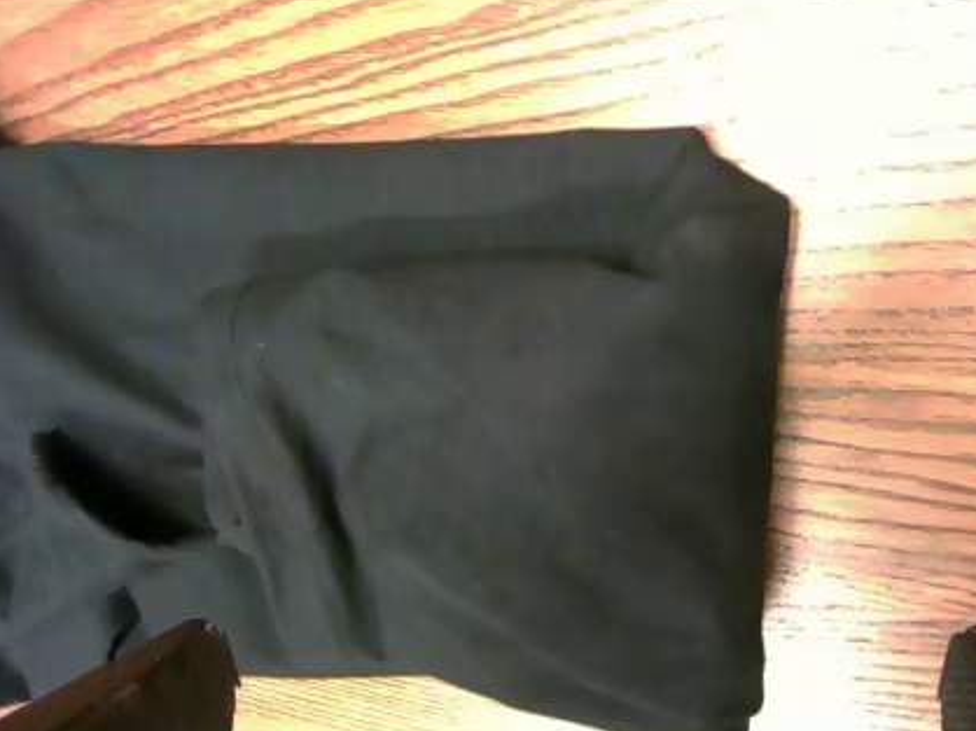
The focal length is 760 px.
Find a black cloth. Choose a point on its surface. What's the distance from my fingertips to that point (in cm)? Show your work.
Where the fingertips would meet: pixel (584, 665), depth ≈ 9.5 cm
Black cloth: pixel (316, 393), depth ≈ 25.4 cm
Ahead = object depth − fingertip depth = 25.4 − 9.5 = 15.9 cm
Right of the fingertips ≈ -9.0 cm
Down from the fingertips ≈ -3.3 cm
Distance = √(ahead² + right² + down²) = √(15.9² + (-9.0)² + (-3.3)²) = 18.6 cm
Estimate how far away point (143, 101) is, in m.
0.266
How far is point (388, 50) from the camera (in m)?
0.232
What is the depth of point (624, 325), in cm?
21.5
